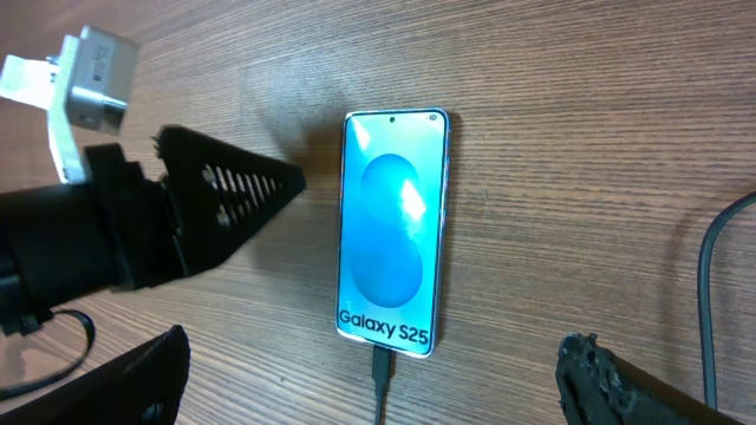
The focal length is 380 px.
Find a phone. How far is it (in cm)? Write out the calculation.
Pixel: (395, 151)
Opposite edges: (388, 346), (397, 110)
Apparent size = √((397 - 388)² + (346 - 110)²) = 236 px
Actual size ≈ 14.4 cm
Distance = focal length · actual size / apparent size = 380 · 14.4 / 236 = 23.2 cm
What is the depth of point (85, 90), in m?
0.175
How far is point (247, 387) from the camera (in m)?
0.310
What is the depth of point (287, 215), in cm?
28.1
